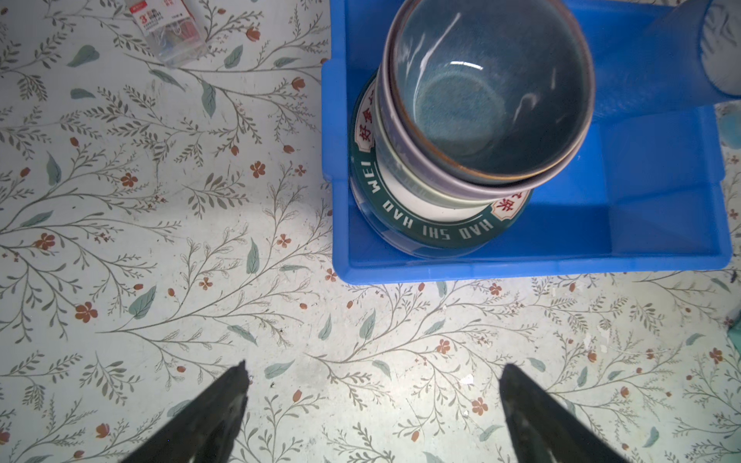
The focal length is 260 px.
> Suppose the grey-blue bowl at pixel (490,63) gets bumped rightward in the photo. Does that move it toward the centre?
no
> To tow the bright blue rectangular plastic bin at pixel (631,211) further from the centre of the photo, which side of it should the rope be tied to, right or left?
right
